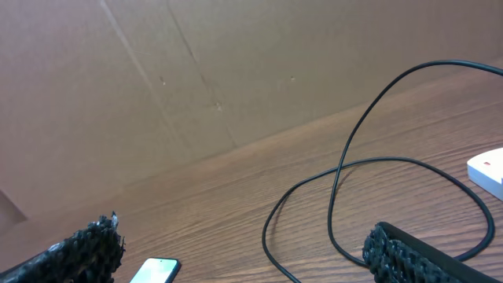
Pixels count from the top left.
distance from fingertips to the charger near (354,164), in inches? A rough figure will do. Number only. 14
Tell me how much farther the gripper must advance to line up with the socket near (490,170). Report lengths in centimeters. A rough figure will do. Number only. 16
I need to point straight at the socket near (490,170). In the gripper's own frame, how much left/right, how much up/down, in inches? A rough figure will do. 10 right; 3 down
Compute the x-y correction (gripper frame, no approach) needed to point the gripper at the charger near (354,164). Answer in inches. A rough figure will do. 7 right; 5 down
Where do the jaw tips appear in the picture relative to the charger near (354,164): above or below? below
